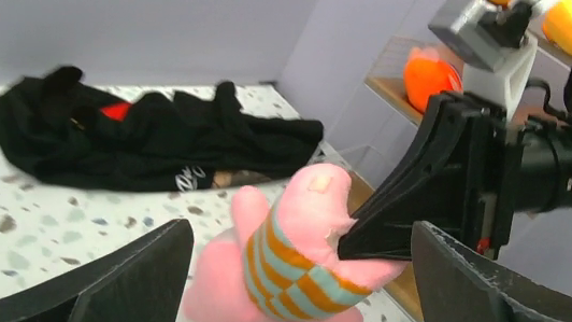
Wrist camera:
Is the toy at (272, 288) on the gripper's right or left side?
(A) left
(B) right
A
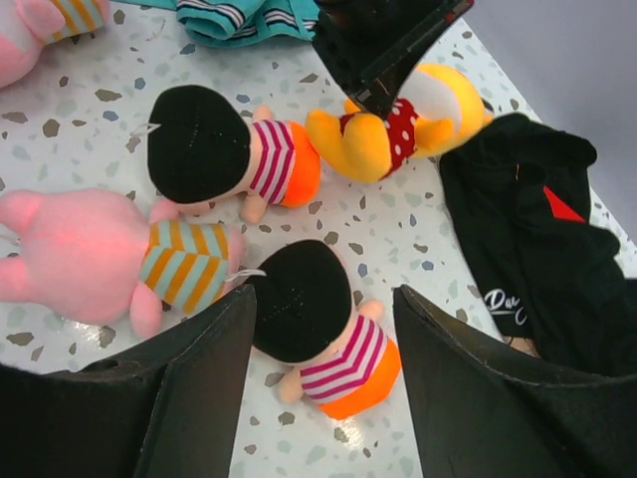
Is the doll at (311, 328) on the gripper's right or left side?
(A) left
(B) right
A
